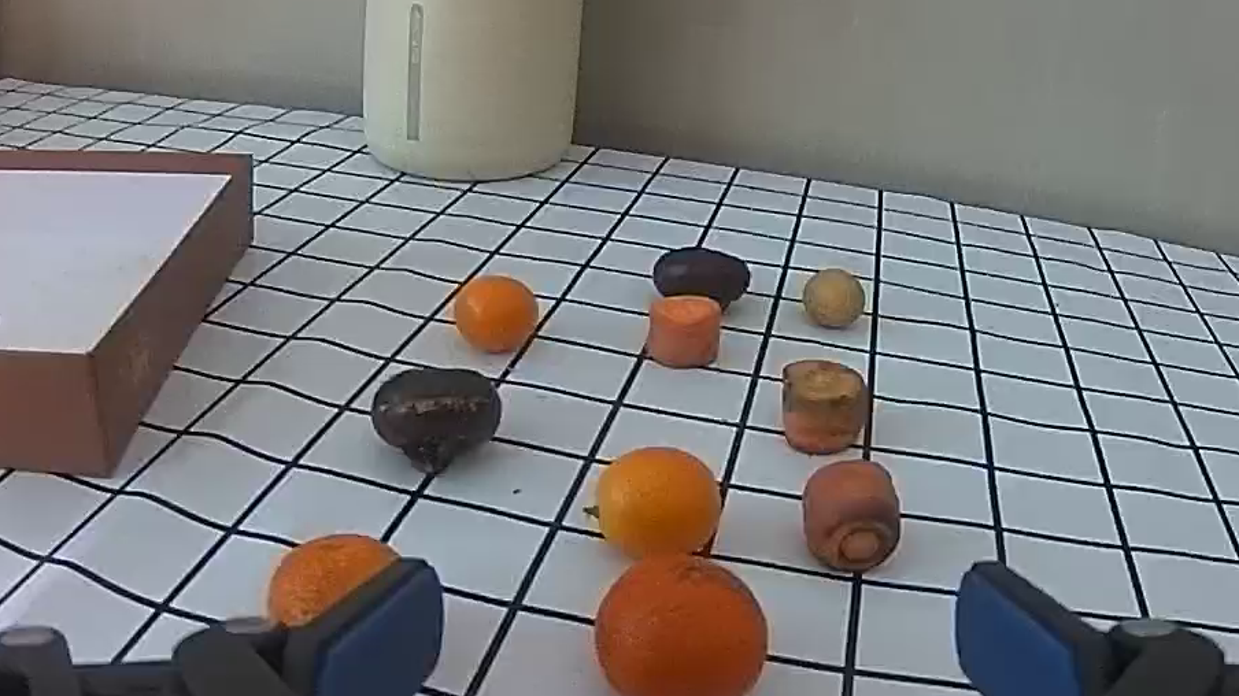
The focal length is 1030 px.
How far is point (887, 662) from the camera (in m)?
0.271
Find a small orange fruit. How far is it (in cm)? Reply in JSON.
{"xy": [680, 632], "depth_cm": 23.5}
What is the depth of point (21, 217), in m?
0.450
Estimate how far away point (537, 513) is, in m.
0.318
